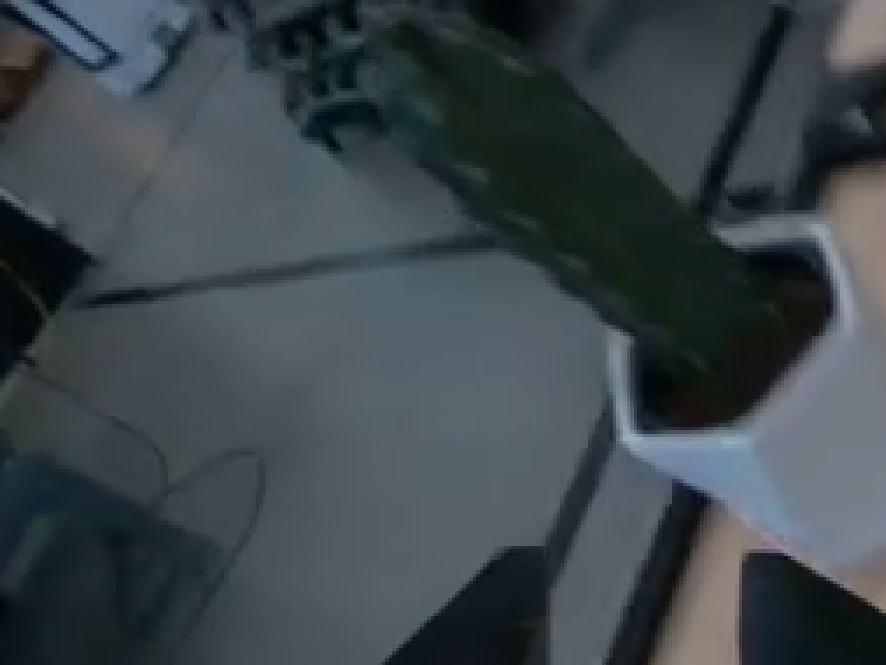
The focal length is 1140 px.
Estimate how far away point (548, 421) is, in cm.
235.1
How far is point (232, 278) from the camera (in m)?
3.959
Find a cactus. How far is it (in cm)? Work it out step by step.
Pixel: (488, 120)
Edge pixels: (523, 255), (626, 145)
Apparent size = √((626 − 523)² + (255 − 145)²) = 151 px
True size ≈ 6.1 cm
Depth = focal length × true size / apparent size = 1140 × 6.1 / 151 = 46.1 cm
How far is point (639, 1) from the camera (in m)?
3.090
